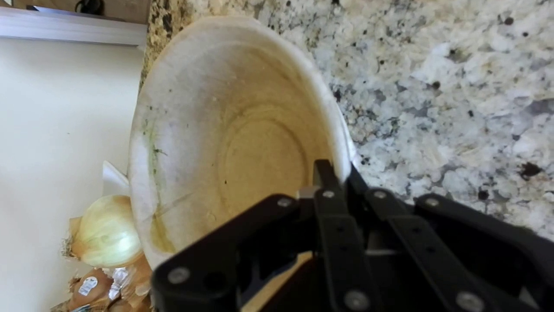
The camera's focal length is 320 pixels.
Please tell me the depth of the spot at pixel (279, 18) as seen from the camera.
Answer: Somewhere near 26.2 centimetres.
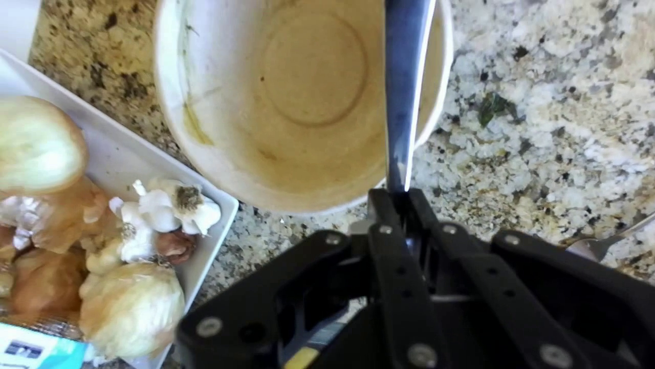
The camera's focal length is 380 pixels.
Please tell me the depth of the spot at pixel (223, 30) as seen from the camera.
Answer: Somewhere near 29.0 centimetres.
